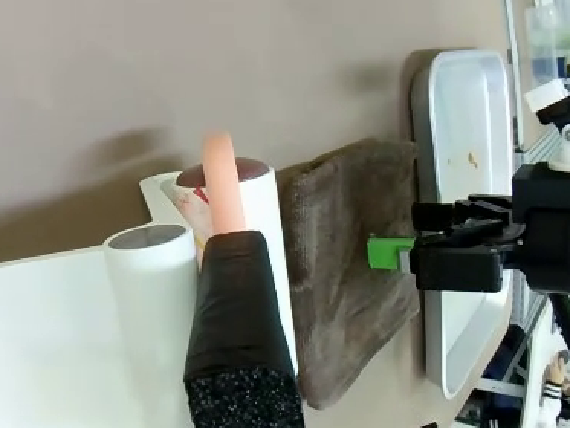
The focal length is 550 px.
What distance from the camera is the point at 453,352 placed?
63.1 centimetres

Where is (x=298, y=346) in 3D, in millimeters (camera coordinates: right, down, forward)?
(10, 86, 355)

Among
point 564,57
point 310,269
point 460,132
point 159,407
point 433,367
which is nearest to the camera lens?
point 159,407

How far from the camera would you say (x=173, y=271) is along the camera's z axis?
0.147 m

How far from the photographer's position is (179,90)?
0.266 m

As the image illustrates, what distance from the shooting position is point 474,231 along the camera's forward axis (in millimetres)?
373

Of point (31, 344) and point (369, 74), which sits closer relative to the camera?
point (31, 344)

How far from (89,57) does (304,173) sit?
15.2 cm

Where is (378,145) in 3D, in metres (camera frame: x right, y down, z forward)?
(0.070, -0.051, 0.409)

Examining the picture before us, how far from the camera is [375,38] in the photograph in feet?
1.422

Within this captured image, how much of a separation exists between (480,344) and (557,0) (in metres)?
3.087

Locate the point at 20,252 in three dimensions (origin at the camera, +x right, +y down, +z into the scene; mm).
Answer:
(-103, 14, 199)

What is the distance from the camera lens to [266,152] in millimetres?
325

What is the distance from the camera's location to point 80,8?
0.216 meters

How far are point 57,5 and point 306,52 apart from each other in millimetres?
183

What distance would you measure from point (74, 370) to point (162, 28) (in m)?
0.168

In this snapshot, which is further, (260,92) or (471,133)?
(471,133)

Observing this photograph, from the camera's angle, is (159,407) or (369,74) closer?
(159,407)

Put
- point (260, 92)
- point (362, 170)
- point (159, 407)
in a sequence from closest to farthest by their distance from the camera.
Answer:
point (159, 407) < point (260, 92) < point (362, 170)

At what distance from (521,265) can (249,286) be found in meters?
0.279

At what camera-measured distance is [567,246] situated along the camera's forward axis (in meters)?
0.337

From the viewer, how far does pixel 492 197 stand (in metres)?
0.438

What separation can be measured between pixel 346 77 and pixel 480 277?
0.554ft
